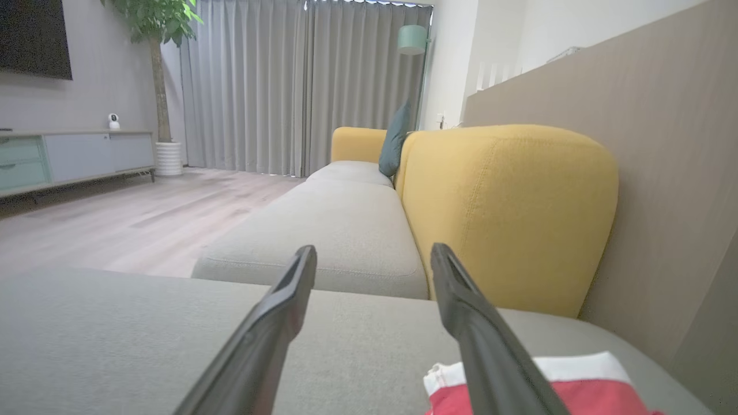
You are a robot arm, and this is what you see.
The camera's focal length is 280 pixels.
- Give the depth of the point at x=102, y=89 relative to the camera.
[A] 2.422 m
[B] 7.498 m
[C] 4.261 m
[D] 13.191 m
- A
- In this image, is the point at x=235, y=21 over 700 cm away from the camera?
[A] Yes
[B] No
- B
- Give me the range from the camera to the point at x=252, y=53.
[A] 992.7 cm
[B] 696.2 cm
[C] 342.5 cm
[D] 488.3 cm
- C
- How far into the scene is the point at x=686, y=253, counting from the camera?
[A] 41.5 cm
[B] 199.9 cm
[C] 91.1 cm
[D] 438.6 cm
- A
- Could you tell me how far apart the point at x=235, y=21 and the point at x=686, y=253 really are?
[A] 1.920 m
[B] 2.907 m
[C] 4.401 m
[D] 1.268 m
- C
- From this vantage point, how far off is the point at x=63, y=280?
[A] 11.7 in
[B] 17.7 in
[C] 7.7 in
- B
